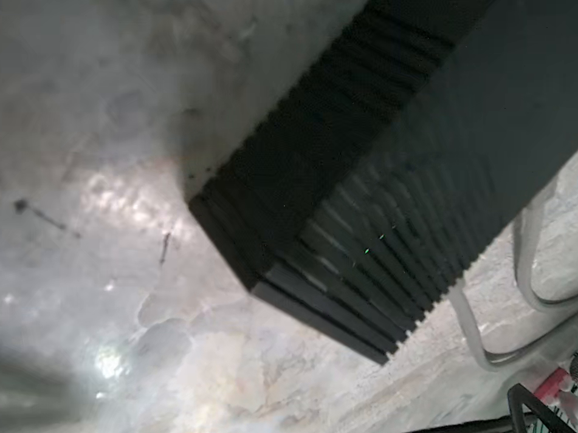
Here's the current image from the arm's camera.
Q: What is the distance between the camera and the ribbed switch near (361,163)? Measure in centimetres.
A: I'd estimate 6.8 cm.
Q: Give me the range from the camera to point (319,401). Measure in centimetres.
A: 17.2 cm.
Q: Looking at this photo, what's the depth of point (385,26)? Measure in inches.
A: 3.0 in.
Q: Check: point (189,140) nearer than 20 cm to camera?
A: yep
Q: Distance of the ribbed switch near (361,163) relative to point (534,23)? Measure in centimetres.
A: Somewhere around 3.9 cm.
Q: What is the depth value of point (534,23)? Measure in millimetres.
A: The depth is 73 mm.
